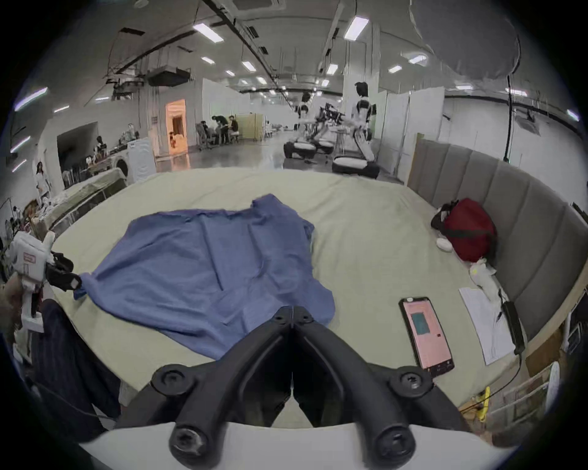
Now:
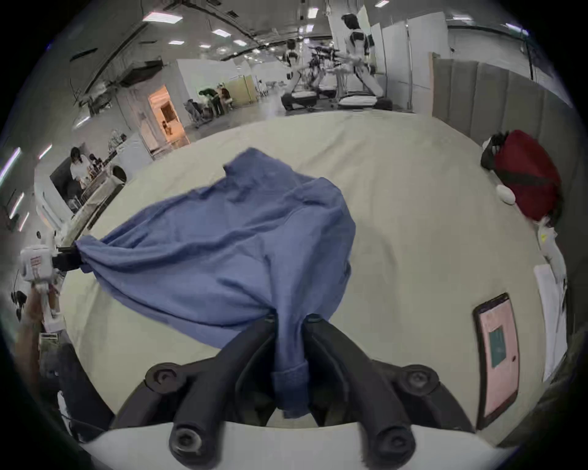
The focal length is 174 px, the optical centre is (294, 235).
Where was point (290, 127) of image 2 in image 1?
[294, 182]
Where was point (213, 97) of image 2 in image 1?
[223, 125]
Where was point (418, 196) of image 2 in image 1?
[372, 242]
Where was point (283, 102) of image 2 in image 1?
[284, 149]
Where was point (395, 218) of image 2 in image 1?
[354, 252]
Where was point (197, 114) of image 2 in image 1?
[204, 137]
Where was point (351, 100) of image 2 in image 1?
[344, 161]
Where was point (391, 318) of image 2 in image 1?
[346, 297]
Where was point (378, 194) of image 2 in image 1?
[346, 238]
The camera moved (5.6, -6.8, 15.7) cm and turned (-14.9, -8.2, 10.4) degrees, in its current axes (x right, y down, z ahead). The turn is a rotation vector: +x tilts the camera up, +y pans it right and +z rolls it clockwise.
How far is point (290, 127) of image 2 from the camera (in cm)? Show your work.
Match in image 1: (294, 182)
Lens distortion: too large to triangulate
Depth by eye ~ 57.5 cm
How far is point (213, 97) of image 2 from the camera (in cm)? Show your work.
Match in image 1: (223, 125)
Lens distortion: too large to triangulate
Depth by eye ~ 445.9 cm
